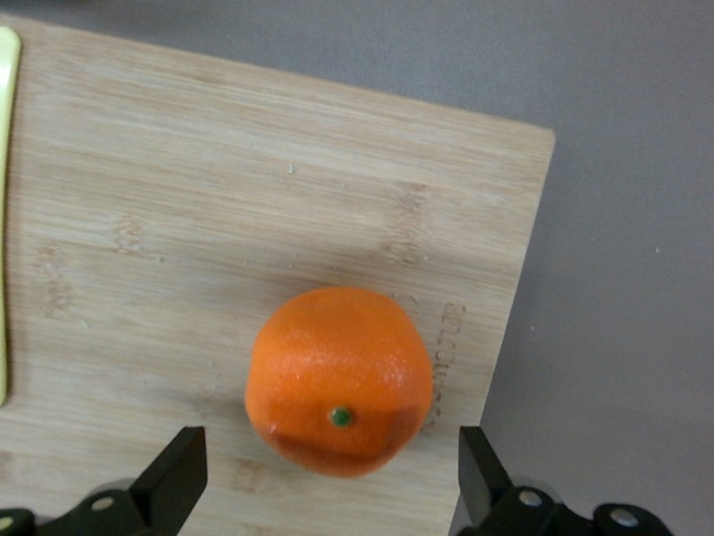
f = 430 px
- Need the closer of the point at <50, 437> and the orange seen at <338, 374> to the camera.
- The orange seen at <338, 374> is nearer the lens.
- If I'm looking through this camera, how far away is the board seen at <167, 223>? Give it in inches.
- It's roughly 7.6 inches from the lens.
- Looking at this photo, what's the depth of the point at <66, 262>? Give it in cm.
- 19.7 centimetres from the camera.
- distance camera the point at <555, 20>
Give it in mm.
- About 190 millimetres from the camera.
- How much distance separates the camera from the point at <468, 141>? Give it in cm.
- Maybe 18.6 centimetres.
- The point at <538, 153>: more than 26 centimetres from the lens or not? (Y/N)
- N
